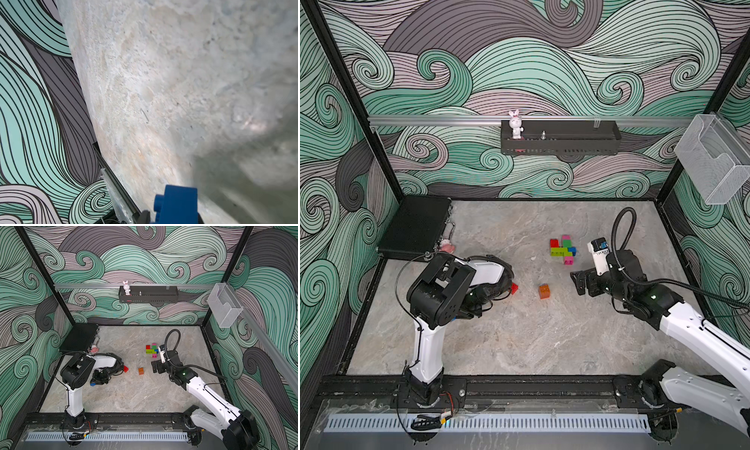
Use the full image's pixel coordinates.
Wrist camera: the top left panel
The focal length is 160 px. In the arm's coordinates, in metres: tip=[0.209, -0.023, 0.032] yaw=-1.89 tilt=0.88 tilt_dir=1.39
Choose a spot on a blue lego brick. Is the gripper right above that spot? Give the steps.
Blue lego brick: at (180, 203)
Spot straight below the gripper: (197, 190)
Offset right in the image ≈ 0.007 m (measured in the arm's xy plane; from this camera angle, the point appears left of the landing spot)
Offset up in the image ≈ 0.018 m (measured in the arm's xy plane; from this camera angle, the point appears below the landing spot)
Image right, in the arm's axes = (cos(yaw), sin(yaw)) = (cos(-1.89), sin(-1.89)) = (-0.314, -0.949)
Image up, in the arm's axes = (-sin(yaw), cos(yaw)) = (0.949, -0.314)
Move = offset right × image right + offset up × image up = 0.007 × (-0.314, -0.949) + 0.018 × (0.949, -0.314) = (0.015, -0.012) m
Goal = tip + move = (0.209, -0.023) + (0.015, -0.012) = (0.224, -0.035) m
Length of the move = √(0.015² + (-0.012)²) = 0.019 m
Lined up (within 0.02 m)? 0.019 < 0.02, so yes
